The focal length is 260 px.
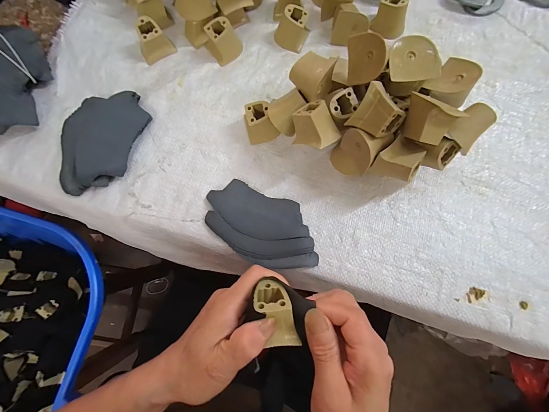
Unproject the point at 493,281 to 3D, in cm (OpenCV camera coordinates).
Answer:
(24.5, 8.4, 28.8)

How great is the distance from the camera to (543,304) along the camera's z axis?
28.0 cm

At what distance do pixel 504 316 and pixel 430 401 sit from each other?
34.87 inches

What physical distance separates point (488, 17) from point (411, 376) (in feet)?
3.485

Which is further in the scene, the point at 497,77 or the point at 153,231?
the point at 497,77

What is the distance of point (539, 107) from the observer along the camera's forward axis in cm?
33.6

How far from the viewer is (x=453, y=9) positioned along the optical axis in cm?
37.3

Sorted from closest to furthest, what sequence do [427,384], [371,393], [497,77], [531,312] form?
1. [371,393]
2. [531,312]
3. [497,77]
4. [427,384]

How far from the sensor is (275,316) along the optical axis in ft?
0.606

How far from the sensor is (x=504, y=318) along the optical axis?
27.9 centimetres

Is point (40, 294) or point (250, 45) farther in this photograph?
point (40, 294)

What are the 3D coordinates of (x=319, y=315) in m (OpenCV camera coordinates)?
(0.032, 0.079, 0.185)

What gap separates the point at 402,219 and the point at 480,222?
0.304ft

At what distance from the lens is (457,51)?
1.187ft

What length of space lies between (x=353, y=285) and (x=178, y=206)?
222mm

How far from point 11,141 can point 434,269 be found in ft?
1.743

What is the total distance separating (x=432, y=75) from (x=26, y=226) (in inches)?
28.45

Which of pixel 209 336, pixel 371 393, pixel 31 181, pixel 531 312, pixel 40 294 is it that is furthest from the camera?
pixel 40 294

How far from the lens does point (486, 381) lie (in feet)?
2.937

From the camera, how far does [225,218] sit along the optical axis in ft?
0.967

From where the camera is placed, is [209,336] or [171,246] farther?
[171,246]

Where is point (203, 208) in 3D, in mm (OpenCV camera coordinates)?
(-85, 3, 306)

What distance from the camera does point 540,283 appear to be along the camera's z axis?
28.6 centimetres
